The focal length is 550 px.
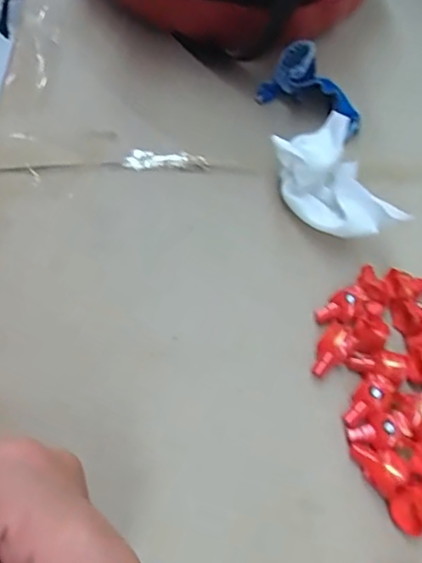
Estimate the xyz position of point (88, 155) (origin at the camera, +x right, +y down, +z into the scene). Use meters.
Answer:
(-0.071, -0.073, 0.328)

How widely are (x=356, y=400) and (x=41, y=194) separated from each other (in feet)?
0.668

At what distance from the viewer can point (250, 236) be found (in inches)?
11.80

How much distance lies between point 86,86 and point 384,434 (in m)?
0.283

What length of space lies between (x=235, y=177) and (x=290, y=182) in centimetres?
3.7

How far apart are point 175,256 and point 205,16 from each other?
17.1 centimetres

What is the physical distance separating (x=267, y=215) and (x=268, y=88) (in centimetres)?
11.0

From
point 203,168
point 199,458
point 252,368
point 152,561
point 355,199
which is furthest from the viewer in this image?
point 203,168

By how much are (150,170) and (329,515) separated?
8.34 inches

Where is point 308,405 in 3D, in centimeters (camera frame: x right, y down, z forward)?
(4.4, 5.6, 24.4)

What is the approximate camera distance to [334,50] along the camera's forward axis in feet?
1.913

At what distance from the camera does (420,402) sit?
0.227 m

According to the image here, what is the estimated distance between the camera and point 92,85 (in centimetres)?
37.1

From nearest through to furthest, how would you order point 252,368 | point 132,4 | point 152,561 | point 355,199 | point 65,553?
point 65,553, point 152,561, point 252,368, point 355,199, point 132,4

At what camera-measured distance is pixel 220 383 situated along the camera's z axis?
9.83 inches

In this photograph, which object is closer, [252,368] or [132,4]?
[252,368]

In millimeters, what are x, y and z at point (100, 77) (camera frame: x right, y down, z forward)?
(-73, -135, 377)

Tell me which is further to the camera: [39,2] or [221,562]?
[39,2]

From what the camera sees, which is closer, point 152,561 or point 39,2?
point 152,561

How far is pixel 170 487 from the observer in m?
0.217

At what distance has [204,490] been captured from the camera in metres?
0.219

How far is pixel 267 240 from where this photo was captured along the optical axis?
0.978 ft

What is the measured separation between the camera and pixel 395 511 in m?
0.213
